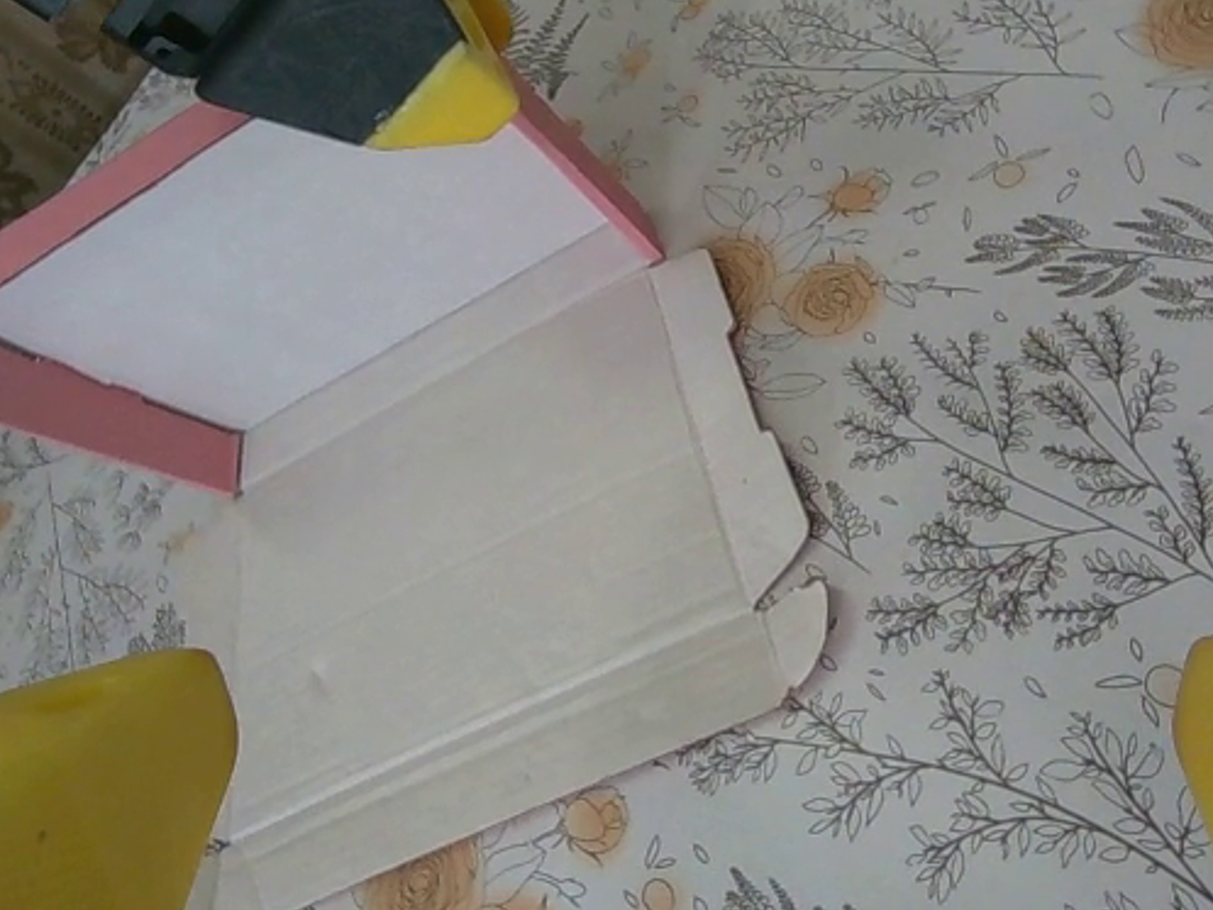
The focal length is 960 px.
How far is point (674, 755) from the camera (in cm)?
24.8
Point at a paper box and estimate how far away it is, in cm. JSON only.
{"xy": [503, 533], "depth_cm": 30.8}
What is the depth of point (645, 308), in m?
0.33
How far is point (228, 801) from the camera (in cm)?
30.7
